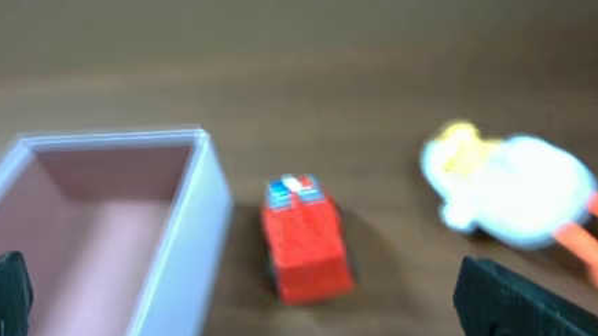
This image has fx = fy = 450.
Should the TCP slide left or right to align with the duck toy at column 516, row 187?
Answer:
right
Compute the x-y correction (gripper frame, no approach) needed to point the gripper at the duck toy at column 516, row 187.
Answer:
7.0 inches to the right and 4.0 inches down
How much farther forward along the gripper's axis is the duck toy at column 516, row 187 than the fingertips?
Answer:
7.2 inches
